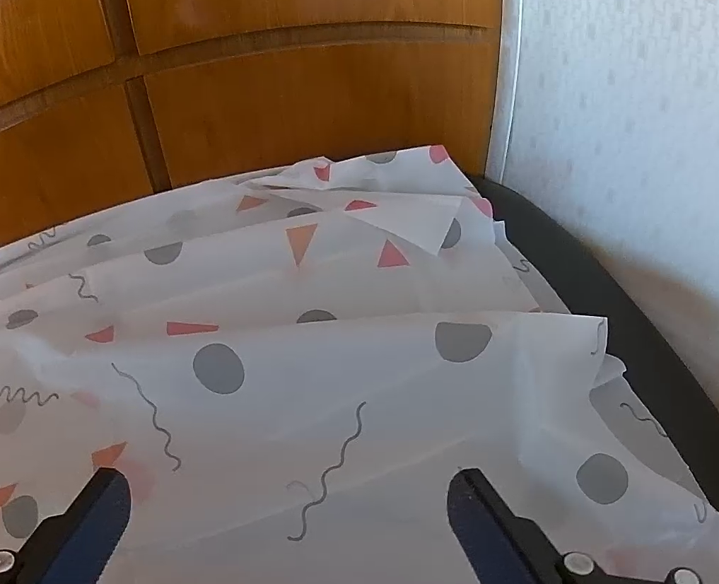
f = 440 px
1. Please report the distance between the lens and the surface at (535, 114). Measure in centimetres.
44.6 cm
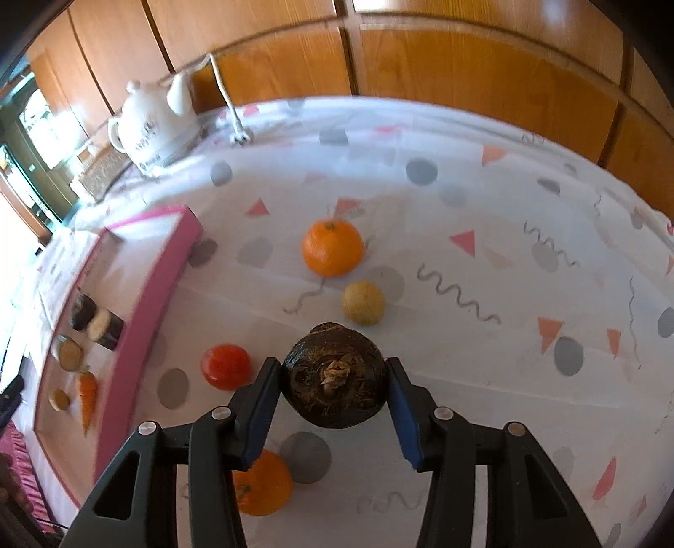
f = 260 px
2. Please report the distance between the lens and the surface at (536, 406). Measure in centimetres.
11.4 cm
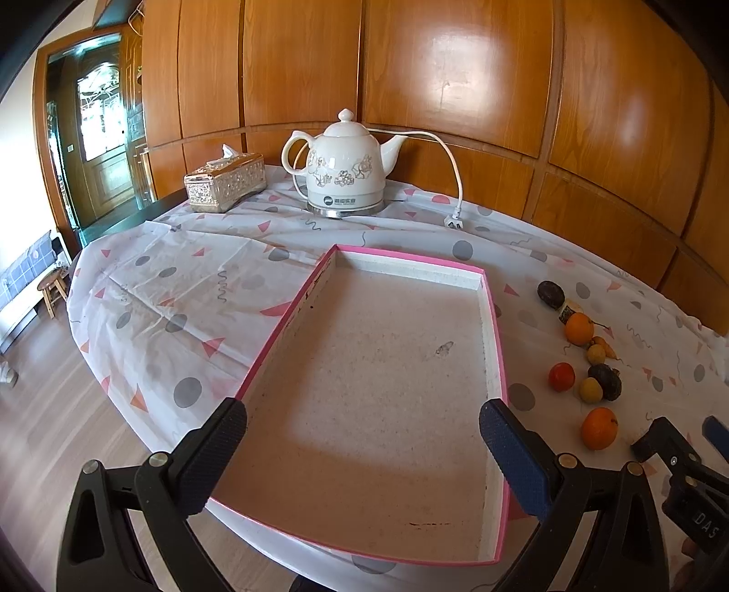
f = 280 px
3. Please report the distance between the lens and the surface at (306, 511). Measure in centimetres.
14.9 cm
